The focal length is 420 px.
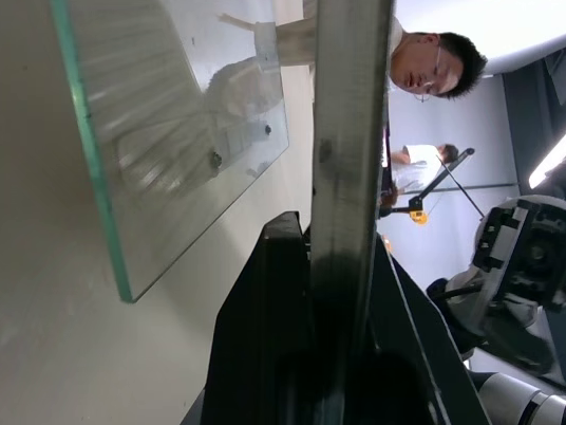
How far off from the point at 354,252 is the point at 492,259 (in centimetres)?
24.2

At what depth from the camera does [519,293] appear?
0.262 m

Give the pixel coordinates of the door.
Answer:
[170,113]

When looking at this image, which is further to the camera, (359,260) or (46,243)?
(46,243)

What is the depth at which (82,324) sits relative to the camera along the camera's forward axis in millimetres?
116

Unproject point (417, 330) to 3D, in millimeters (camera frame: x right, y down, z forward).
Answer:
(21, 18, 64)

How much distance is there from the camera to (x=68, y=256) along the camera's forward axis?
111mm

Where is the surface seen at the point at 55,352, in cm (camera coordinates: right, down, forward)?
(-5.9, 3.6, 10.8)

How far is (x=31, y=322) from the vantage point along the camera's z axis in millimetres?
101

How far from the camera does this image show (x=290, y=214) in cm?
9.9

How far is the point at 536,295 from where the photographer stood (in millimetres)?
258

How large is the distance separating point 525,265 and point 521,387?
0.178 meters

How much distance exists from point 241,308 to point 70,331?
0.071m

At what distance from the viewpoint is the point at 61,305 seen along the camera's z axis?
109 mm

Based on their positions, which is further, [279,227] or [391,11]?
[279,227]

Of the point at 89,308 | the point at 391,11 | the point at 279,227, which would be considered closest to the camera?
the point at 391,11

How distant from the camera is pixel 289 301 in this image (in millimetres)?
65
